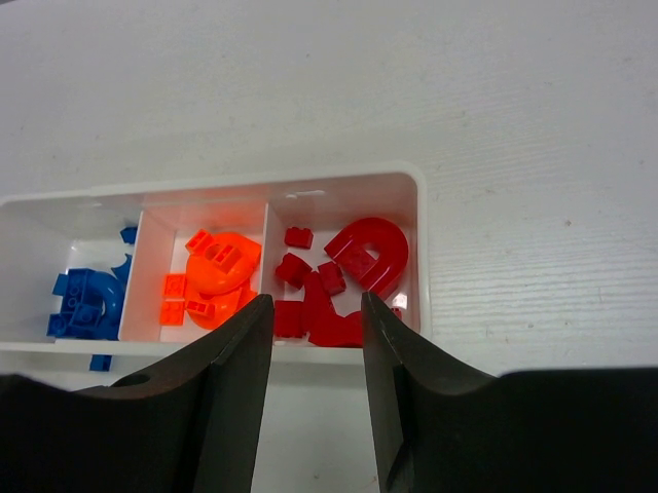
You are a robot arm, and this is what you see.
1. What's the distance to the small red lego near [293, 269] from the camera position? (Unit: cm) Digits only.
23.8
2. gripper aperture needed for the small red lego near [293, 269]? (Unit: cm) Digits only.
1.7
